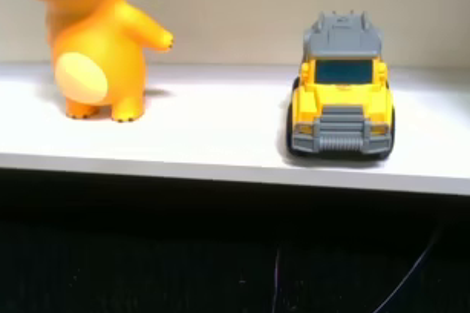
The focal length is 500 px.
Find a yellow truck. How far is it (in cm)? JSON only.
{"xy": [342, 108], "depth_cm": 26.9}
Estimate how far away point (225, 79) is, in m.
0.43
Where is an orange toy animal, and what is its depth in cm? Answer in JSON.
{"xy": [100, 31], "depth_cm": 32.6}
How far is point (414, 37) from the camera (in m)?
0.43
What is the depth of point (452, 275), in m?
0.34
